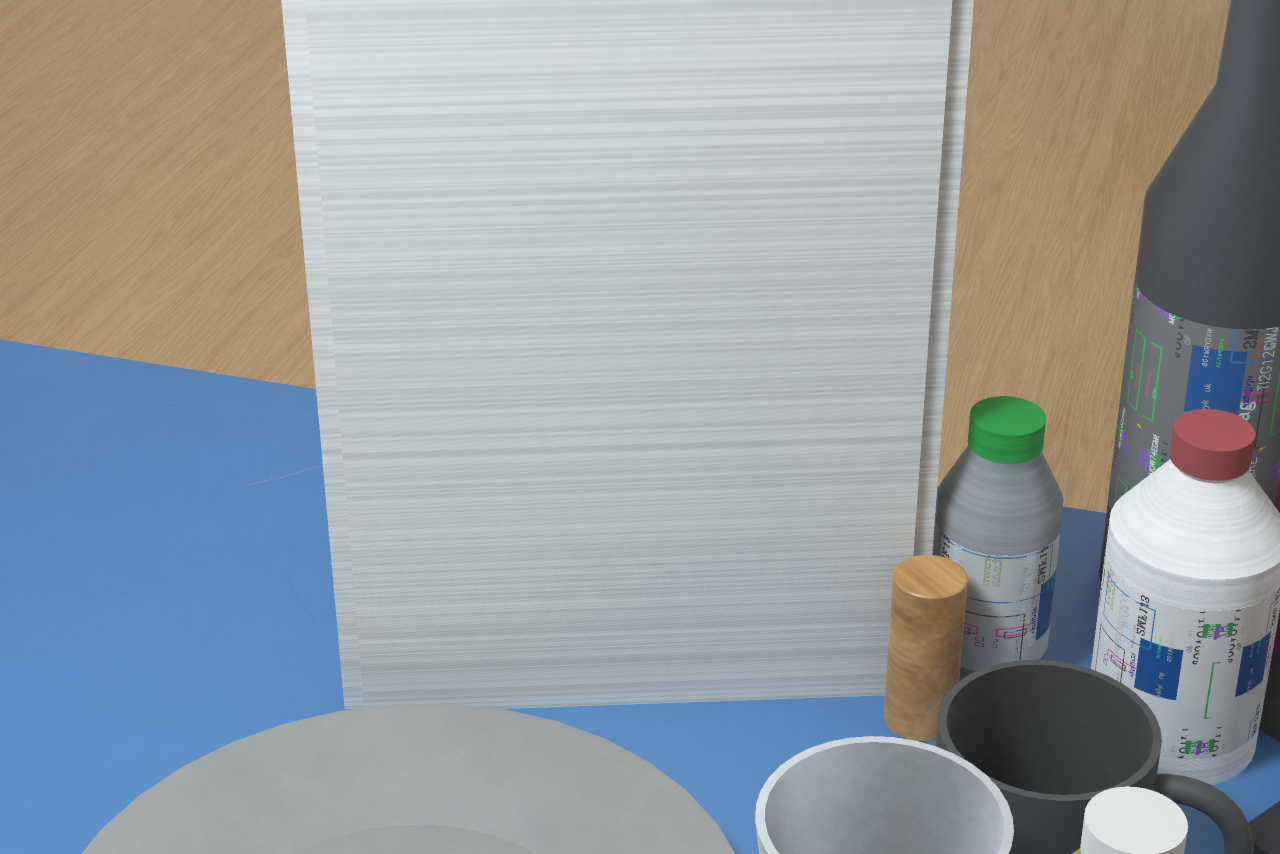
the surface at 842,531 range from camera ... 935 millimetres.
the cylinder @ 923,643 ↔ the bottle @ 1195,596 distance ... 109 millimetres.
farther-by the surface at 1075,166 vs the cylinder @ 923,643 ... 1882 millimetres.
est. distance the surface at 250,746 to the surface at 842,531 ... 248 millimetres.
